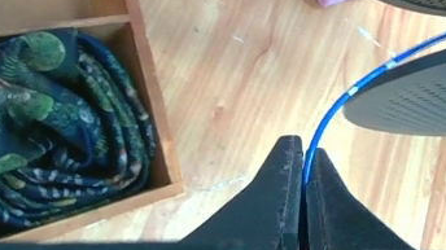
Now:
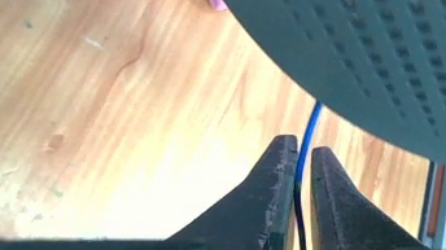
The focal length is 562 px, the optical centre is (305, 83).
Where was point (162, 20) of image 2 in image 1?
[284, 18]
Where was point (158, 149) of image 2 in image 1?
[286, 115]
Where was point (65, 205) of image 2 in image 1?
[227, 155]
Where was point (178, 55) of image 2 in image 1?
[296, 44]
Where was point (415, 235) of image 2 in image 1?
out of view
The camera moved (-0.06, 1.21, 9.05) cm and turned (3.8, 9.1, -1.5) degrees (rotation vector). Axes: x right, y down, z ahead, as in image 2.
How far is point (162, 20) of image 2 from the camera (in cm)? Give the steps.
Same point in image 1: (284, 18)
Lens distortion: small
Without the rotation = (284, 18) rotated by (-3.8, -9.1, 1.5) degrees = (195, 53)
Shift in x = 195 − 162 = 33 px
Pixels from centre = 195 − 305 = -110 px
Depth = (focal length × move right − pixels from centre × move ahead) / shift = (562 × (-0.06) − (-110) × 9.05) / 33 = (-33.72 − (-995.5)) / 33 = 961.78 / 33 = 29.1 cm
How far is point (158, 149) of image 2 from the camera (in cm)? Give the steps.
Same point in image 1: (286, 115)
Lens distortion: small
Without the rotation = (286, 115) rotated by (-3.8, -9.1, 1.5) degrees = (194, 152)
Shift in x = 194 − 158 = 36 px
Pixels from centre = 194 − 305 = -111 px
Depth = (focal length × move right − pixels from centre × move ahead) / shift = (562 × (-0.06) − (-111) × 9.05) / 36 = (-33.72 − (-1004.55)) / 36 = 970.83 / 36 = 27.0 cm
